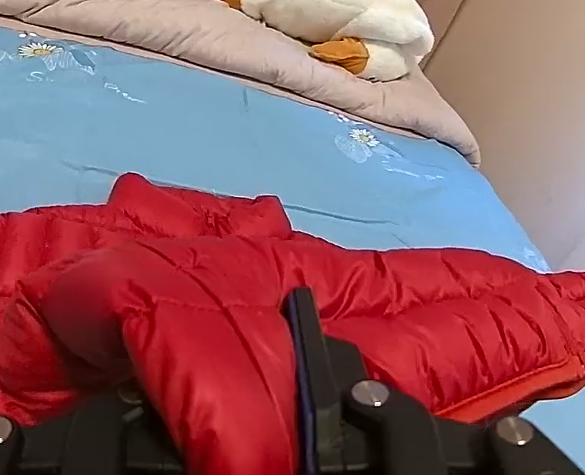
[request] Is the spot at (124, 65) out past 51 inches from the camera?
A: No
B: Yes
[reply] A
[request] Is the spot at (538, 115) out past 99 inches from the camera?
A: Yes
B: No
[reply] B
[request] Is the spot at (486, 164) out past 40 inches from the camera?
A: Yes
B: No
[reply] A
